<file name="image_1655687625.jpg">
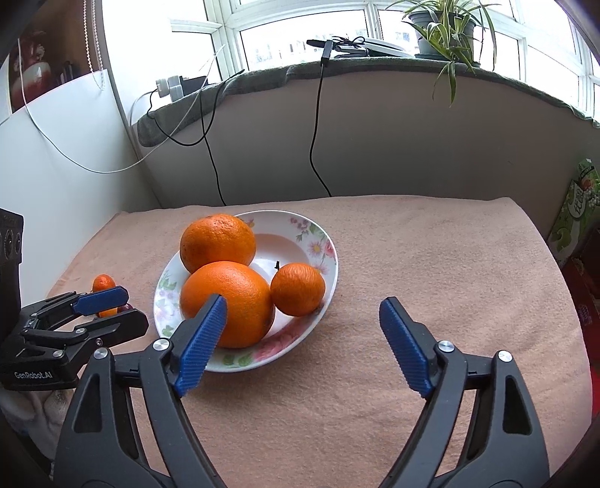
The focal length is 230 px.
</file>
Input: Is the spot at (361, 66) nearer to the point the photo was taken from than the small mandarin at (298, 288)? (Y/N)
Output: N.
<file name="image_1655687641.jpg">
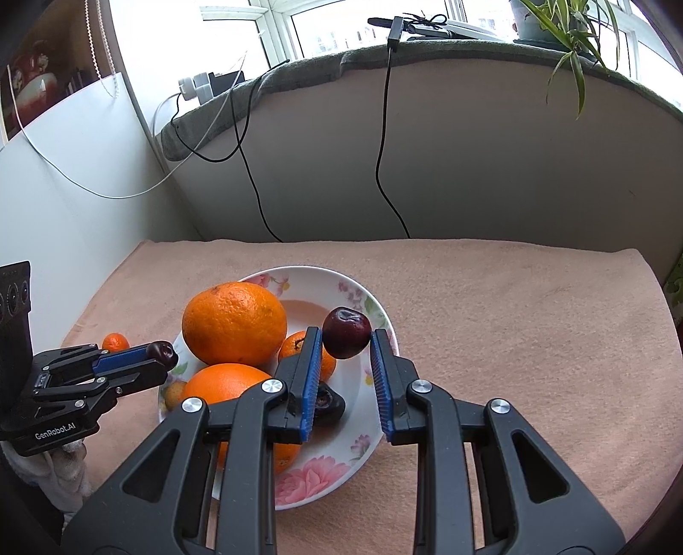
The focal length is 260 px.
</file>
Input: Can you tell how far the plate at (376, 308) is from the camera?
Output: Approx. 16.3 centimetres.
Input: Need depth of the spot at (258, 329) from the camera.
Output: Approx. 14.5 centimetres.
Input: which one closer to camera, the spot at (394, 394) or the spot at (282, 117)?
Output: The spot at (394, 394).
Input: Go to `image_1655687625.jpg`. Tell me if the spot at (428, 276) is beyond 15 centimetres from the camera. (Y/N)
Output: Y.
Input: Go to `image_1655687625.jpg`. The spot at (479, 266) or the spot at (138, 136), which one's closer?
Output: The spot at (479, 266).
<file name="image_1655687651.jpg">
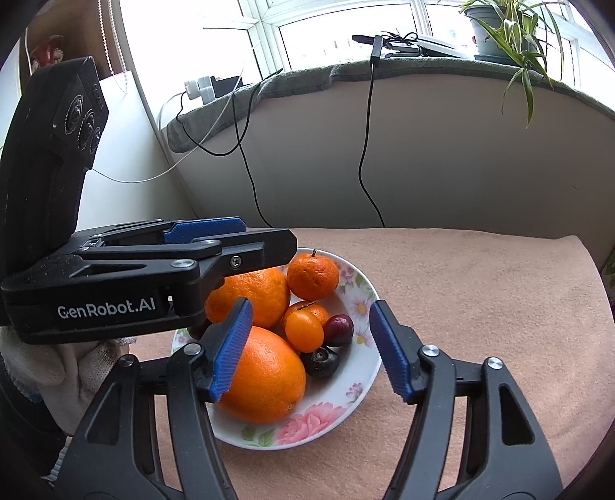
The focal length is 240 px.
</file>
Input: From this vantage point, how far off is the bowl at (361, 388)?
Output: Approx. 11.7 centimetres.
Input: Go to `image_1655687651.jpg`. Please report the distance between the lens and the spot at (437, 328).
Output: Approx. 16.0 centimetres.
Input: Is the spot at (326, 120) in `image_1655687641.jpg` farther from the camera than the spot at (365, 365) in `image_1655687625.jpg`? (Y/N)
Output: Y.
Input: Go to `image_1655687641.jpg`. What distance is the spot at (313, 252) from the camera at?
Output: Approx. 27.2 centimetres.
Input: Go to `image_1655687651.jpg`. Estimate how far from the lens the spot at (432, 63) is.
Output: Approx. 21.9 centimetres.
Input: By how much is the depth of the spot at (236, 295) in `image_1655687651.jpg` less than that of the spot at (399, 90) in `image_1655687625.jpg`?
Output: 15.3 centimetres.
